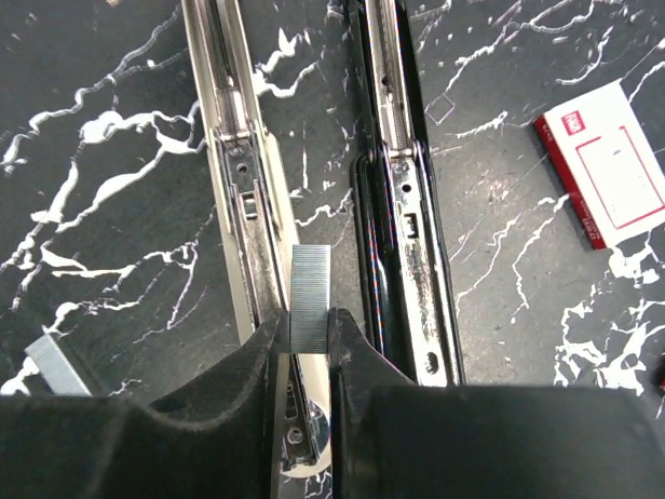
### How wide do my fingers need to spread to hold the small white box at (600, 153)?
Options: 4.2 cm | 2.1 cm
4.2 cm

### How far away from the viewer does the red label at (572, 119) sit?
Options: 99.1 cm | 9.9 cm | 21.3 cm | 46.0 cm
21.3 cm

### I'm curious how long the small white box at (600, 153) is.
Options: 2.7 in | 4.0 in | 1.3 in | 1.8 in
2.7 in

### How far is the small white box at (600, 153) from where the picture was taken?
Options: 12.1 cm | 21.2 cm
21.2 cm

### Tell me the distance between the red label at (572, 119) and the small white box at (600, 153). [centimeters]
2.0 cm

